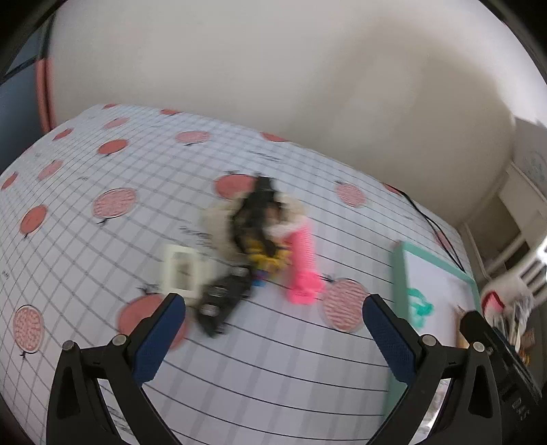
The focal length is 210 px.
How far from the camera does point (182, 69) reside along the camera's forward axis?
0.404 metres

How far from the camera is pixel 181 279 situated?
0.163 meters

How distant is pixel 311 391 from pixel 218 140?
414 millimetres

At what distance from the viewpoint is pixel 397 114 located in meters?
0.367

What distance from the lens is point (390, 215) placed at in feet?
1.145

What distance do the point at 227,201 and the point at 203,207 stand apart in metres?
0.033

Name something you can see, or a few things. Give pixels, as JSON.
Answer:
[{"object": "gridded tablecloth", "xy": [85, 246]}]

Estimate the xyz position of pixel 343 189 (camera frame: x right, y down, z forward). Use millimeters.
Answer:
(126, -83, 357)

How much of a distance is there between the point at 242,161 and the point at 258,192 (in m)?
0.155

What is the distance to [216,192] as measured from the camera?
274 millimetres

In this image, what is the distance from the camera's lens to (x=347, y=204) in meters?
0.330

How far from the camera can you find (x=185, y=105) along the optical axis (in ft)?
1.590

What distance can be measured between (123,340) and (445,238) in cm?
54.1

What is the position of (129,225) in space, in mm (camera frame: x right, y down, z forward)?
(-170, -12, 207)

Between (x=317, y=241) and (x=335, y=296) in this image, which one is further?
(x=317, y=241)

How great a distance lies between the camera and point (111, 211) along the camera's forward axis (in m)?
0.211

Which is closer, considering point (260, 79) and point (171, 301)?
point (171, 301)

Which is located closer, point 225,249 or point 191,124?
point 225,249
